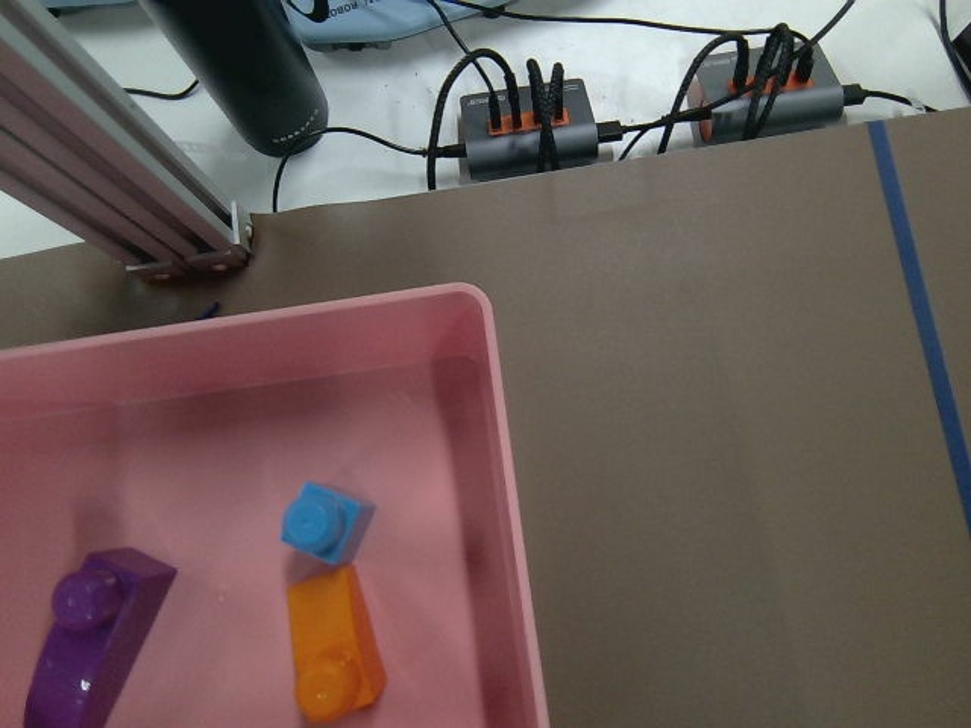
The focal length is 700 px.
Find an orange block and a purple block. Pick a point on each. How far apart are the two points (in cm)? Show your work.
Orange block: at (342, 678), depth ~ 31.4 cm
Purple block: at (106, 605), depth ~ 33.1 cm
Gap across the image ~ 11.8 cm
Depth gap = 33.1 - 31.4 = 1.7 cm
Total distance = sqrt(gap across the image**2 + depth gap**2) = sqrt(11.8**2 + 1.7**2) = 11.9 cm
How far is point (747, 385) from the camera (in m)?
0.387
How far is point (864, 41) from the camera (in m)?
0.537
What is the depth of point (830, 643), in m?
0.359
